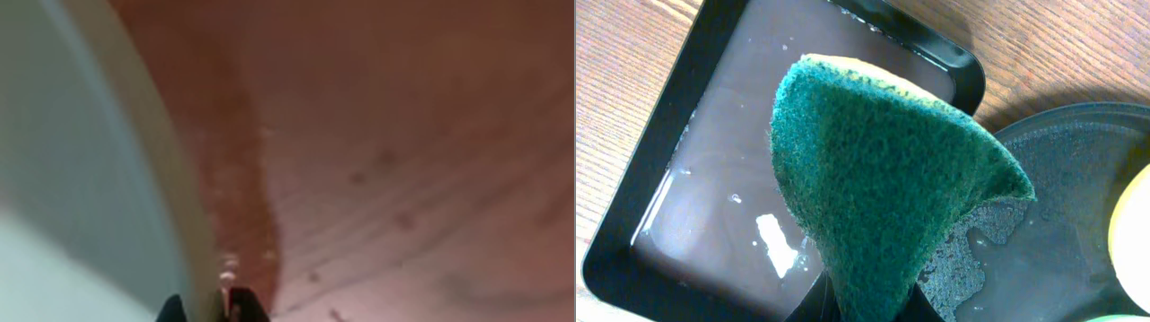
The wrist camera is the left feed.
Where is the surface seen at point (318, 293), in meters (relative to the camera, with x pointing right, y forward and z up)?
(0.014, 0.334, -0.061)

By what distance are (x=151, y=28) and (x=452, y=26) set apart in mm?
131

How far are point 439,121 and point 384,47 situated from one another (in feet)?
0.14

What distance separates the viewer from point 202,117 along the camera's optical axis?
0.31 meters

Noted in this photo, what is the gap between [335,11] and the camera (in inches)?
11.81

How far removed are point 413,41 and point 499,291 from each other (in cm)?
12.5

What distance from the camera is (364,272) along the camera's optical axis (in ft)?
1.09

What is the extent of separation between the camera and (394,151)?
319mm

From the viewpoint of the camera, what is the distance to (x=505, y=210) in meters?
0.33

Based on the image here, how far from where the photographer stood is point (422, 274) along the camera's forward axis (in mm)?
337

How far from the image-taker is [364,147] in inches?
12.50

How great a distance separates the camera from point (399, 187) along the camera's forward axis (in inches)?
12.76

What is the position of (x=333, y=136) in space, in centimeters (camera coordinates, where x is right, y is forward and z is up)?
(2.0, 31.5, 1.1)

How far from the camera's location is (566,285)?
1.133ft

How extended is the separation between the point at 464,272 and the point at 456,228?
0.02 metres

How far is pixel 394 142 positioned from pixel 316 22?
6.5 centimetres

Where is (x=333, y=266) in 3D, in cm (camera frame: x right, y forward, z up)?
(2.0, 33.1, -4.8)

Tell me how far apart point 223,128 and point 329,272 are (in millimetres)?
85
